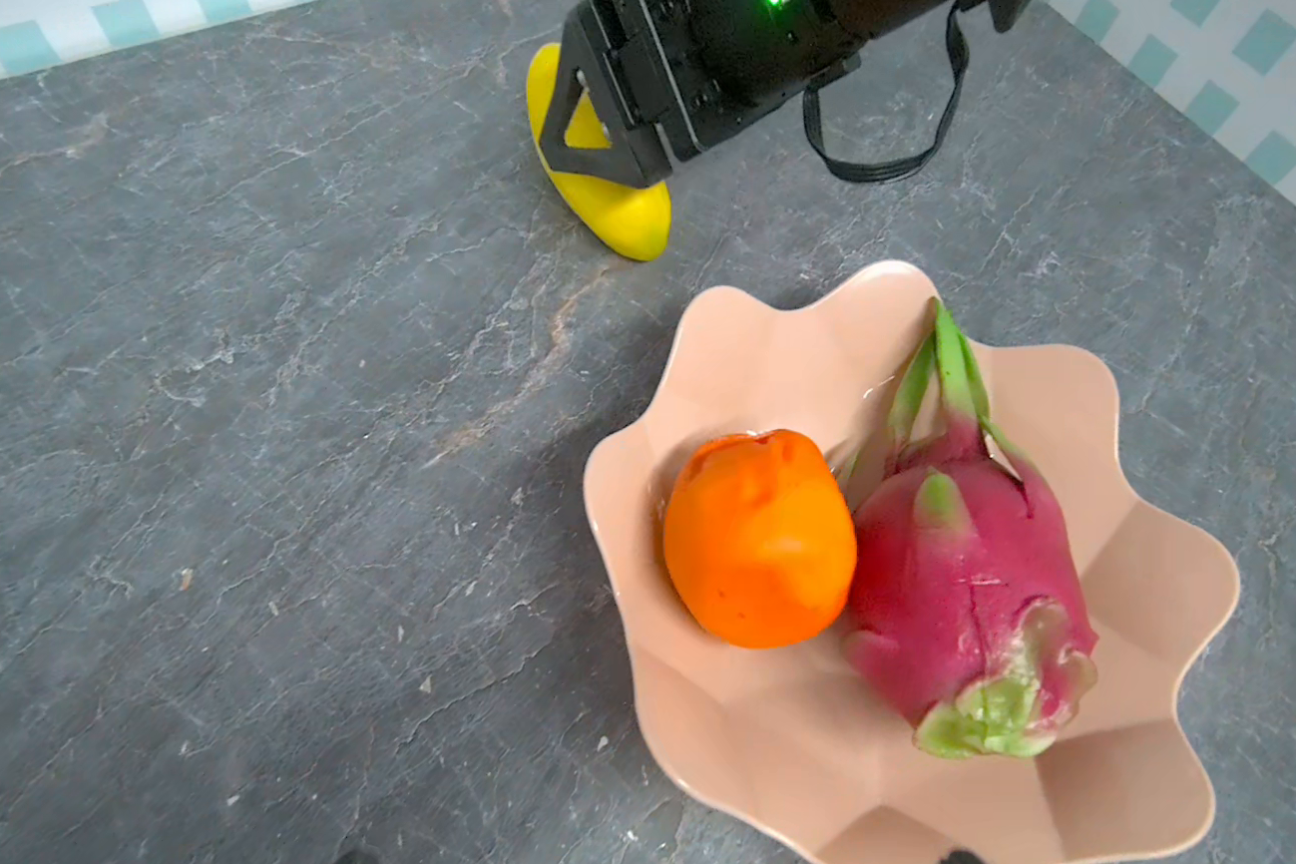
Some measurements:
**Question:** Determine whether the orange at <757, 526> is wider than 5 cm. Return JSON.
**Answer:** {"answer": true}

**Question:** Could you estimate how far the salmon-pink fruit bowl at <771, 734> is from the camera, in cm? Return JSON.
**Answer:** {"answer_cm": 26.0}

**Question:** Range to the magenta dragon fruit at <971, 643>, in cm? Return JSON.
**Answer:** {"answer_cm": 21.9}

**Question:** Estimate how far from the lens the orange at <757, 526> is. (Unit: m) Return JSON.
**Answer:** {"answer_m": 0.233}

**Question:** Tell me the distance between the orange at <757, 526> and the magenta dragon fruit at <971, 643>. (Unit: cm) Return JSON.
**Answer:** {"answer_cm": 7.8}

